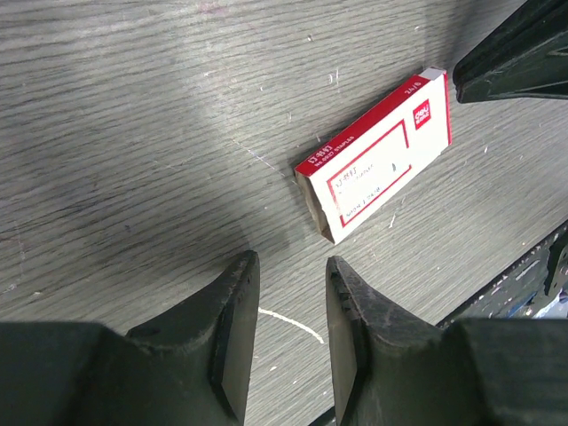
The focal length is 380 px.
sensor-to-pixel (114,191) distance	11 cm.
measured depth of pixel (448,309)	28 cm.
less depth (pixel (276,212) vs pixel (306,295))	Pixel (276,212).
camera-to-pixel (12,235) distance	10 cm.
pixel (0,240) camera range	10 cm.
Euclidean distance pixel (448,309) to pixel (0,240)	27 cm.
